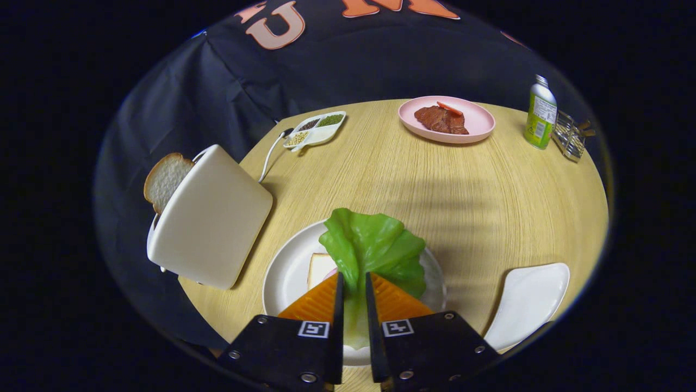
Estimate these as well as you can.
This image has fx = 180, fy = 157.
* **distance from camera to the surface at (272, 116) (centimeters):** 81.0
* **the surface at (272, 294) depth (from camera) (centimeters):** 17.7
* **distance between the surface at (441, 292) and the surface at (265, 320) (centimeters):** 15.0
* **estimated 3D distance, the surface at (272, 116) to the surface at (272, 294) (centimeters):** 99.0
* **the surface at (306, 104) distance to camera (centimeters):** 70.3
